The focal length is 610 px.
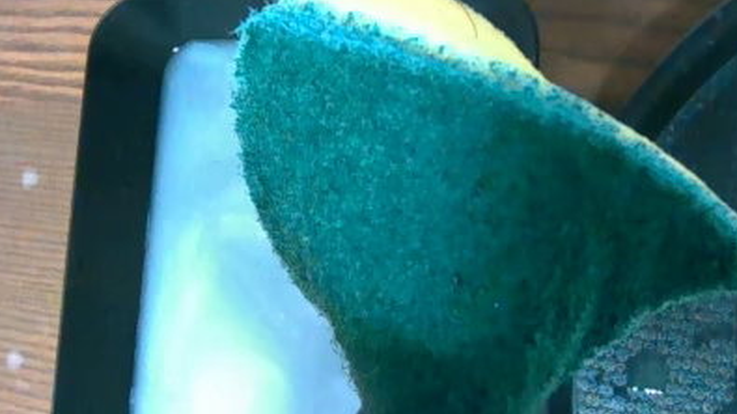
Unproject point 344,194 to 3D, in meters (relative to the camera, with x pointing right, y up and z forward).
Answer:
(-0.002, 0.001, 0.067)

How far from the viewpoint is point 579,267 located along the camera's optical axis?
6.3 cm

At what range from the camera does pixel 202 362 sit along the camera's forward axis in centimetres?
27.9

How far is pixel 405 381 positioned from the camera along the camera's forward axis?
0.224 feet

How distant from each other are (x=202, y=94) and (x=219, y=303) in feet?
0.313

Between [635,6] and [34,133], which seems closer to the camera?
[635,6]

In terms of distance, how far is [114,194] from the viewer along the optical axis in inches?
10.86

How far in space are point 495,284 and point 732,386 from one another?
194mm

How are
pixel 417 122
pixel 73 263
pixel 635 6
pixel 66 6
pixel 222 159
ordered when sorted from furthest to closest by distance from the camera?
pixel 66 6
pixel 222 159
pixel 73 263
pixel 635 6
pixel 417 122

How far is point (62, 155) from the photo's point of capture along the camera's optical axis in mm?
319

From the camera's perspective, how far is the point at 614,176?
0.197ft

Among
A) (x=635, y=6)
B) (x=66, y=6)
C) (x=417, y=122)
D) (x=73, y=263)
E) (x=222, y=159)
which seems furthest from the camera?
(x=66, y=6)

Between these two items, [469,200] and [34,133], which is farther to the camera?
[34,133]

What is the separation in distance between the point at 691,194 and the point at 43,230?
324 mm

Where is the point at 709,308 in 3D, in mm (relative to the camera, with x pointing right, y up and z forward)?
(126, -38, 210)

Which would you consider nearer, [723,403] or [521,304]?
[521,304]

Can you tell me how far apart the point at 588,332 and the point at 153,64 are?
266 mm

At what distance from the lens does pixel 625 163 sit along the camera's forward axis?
0.195 ft

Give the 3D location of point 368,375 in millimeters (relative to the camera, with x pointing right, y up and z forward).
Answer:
(0, -19, 70)

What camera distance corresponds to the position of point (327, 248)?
69mm

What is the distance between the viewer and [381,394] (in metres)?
0.070

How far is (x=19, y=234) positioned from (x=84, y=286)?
8.5 cm
